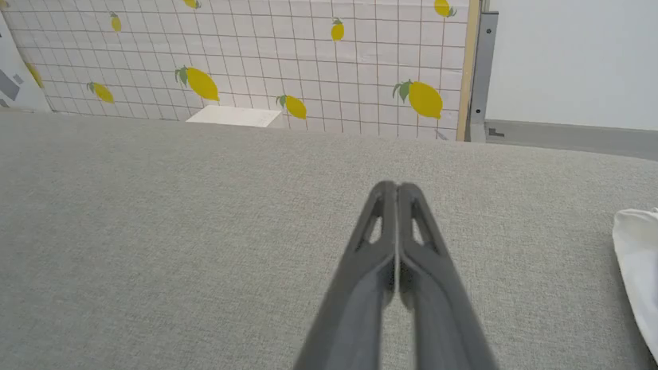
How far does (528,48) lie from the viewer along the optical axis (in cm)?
85.1

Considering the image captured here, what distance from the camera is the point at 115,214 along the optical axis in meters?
0.34

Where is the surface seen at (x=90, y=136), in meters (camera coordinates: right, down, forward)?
(-0.272, -0.057, 0.481)

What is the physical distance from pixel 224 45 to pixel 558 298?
0.89 metres

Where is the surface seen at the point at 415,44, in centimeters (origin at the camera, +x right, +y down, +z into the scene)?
(17.8, -29.2, 78.2)

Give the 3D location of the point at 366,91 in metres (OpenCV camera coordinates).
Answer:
(0.086, -0.212, 0.882)

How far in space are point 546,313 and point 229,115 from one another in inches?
34.33

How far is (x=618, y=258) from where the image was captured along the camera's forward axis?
0.823ft

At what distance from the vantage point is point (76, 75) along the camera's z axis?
1.14 metres

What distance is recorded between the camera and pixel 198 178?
380 mm

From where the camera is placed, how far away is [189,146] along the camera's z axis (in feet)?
1.43

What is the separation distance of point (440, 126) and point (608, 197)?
560 mm

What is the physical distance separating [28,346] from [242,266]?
124 mm

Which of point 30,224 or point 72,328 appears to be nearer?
point 72,328

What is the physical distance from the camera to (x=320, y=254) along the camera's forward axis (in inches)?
11.28

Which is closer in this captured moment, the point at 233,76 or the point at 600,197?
the point at 600,197

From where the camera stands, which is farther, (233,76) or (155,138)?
(233,76)

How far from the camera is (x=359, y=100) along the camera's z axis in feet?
2.96

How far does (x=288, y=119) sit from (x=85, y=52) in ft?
1.88

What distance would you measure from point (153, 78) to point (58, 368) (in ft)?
3.14

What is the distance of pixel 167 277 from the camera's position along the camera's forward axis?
28.2 centimetres

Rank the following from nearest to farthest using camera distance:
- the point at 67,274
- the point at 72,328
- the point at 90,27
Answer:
1. the point at 72,328
2. the point at 67,274
3. the point at 90,27

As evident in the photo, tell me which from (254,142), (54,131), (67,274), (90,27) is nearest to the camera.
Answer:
(67,274)
